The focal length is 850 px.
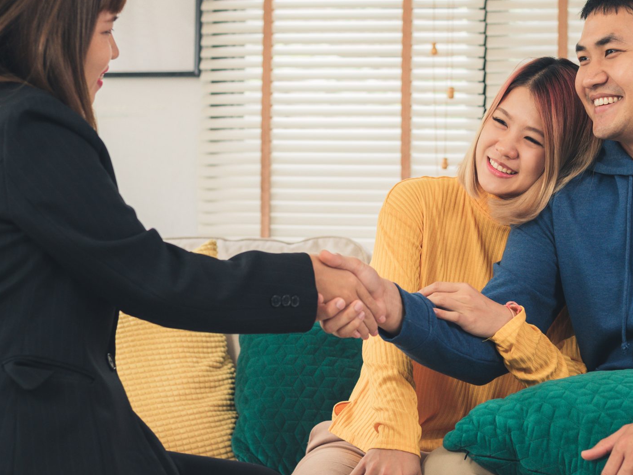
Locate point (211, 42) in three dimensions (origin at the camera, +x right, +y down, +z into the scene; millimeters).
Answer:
(-430, -802, 3515)

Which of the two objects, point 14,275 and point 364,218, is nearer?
point 14,275

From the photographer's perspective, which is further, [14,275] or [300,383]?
[300,383]

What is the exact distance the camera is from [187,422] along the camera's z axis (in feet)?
7.16

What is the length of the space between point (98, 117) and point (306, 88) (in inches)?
33.3

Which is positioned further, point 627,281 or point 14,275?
point 627,281

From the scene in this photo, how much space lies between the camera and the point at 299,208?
3.51 metres

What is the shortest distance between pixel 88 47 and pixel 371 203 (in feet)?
7.32

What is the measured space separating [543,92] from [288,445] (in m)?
1.04

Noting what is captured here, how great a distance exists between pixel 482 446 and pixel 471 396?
40cm

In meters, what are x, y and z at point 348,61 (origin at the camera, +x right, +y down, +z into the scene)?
(0.13, -0.72, 3.44)

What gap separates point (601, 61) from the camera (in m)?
1.77

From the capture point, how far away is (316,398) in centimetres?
212

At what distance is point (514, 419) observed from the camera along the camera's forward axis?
1361 millimetres

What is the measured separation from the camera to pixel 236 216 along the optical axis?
354 cm

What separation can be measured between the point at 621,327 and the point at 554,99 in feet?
1.75

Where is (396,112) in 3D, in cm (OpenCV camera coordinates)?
(33, -51, 342)

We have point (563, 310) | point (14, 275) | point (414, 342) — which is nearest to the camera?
point (14, 275)

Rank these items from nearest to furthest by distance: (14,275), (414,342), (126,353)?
(14,275) → (414,342) → (126,353)

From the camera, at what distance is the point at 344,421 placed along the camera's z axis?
179 centimetres

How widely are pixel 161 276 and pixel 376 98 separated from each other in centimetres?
233

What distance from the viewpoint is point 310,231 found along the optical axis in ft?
11.5

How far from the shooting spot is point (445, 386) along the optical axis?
70.5 inches
